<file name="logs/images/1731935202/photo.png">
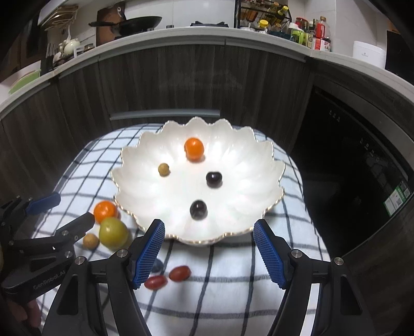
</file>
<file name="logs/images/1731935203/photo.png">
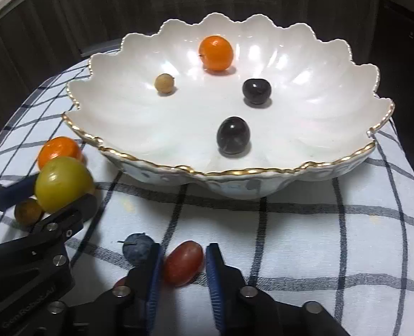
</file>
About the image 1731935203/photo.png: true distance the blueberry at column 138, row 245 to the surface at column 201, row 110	14.3cm
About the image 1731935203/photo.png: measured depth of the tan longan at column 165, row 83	22.6cm
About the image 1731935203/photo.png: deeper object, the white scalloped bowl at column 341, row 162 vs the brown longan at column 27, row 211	the brown longan
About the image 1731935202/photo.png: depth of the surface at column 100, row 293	14.1cm
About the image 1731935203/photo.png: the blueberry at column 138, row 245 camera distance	12.2cm
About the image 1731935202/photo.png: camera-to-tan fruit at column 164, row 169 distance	29.8cm
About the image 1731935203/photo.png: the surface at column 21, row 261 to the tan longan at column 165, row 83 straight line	21.2cm
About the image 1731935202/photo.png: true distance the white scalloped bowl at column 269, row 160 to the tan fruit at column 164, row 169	19.7cm
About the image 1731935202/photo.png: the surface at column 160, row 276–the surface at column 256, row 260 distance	13.2cm
